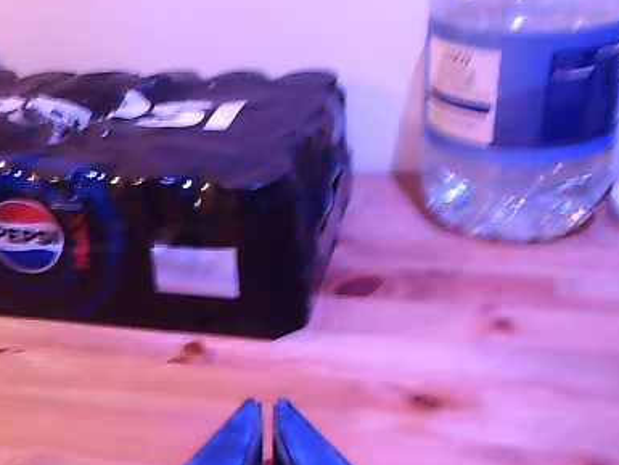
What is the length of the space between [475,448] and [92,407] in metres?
0.240

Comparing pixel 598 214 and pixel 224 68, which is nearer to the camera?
pixel 598 214

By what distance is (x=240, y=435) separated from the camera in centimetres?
11.3

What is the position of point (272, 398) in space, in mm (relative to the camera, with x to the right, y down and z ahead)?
(-24, 107, 463)

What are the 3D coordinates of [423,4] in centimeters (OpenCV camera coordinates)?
(10.0, -20.1, 66.6)

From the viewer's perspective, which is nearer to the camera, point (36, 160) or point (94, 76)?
point (36, 160)

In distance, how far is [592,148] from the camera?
58.1 centimetres

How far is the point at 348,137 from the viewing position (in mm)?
742

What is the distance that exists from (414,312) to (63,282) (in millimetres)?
260

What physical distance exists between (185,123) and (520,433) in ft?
1.090

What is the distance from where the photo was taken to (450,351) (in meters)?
0.500

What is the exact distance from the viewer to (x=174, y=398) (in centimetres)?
46.8

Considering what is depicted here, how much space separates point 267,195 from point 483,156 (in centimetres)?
19.9

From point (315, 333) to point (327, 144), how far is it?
152 millimetres

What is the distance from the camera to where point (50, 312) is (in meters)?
0.544

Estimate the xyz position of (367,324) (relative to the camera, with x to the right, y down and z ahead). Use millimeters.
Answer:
(42, 67, 530)

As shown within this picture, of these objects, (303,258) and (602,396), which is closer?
(602,396)

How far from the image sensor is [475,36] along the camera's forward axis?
54.8 cm

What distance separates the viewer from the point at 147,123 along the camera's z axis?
579 mm

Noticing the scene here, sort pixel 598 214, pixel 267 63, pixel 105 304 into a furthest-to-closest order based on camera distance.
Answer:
pixel 267 63 → pixel 598 214 → pixel 105 304

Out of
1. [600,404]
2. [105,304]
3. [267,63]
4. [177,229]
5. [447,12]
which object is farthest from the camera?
[267,63]

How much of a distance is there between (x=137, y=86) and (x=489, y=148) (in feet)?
1.035

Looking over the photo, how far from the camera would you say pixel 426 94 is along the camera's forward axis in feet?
2.014
